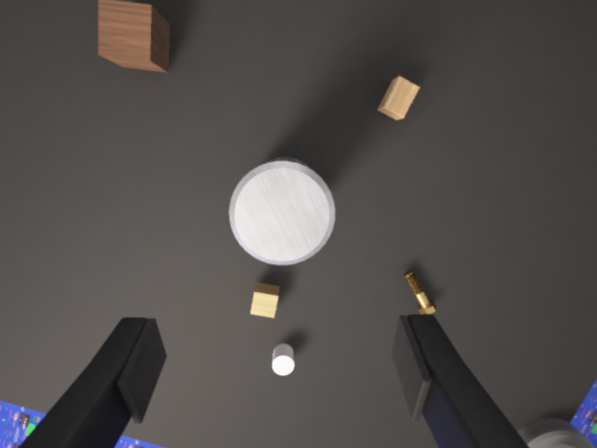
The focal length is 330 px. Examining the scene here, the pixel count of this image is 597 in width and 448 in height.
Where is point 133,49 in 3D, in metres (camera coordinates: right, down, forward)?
(-0.129, -0.136, 0.255)

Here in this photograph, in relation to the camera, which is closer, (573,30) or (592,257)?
(573,30)

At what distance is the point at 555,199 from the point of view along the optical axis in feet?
1.088

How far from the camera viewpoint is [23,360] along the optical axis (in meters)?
0.354

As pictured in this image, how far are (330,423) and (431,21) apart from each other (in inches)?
16.59

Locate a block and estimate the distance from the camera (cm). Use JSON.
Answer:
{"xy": [398, 98], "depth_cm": 28.7}

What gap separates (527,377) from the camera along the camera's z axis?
0.375 meters

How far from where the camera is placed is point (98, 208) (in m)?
0.321

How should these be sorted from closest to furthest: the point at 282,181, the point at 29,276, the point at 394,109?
the point at 282,181, the point at 394,109, the point at 29,276

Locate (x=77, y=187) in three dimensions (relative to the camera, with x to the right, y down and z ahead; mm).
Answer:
(-213, -36, 316)

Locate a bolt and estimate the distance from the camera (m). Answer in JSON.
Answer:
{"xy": [419, 294], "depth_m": 0.336}

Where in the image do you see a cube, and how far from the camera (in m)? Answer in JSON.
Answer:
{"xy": [265, 299], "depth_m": 0.321}

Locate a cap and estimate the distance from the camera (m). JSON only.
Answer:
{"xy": [283, 359], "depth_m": 0.338}

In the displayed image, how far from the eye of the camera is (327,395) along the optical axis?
0.373 metres

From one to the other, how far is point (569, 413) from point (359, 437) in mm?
238

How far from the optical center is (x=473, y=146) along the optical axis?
0.318m

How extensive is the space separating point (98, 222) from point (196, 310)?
5.16 inches

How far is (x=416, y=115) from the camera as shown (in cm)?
31.0

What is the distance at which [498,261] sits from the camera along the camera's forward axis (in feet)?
1.130

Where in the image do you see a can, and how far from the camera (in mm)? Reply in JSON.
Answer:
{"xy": [282, 212], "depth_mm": 203}

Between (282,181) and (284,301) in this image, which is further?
(284,301)

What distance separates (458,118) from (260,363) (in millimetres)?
318
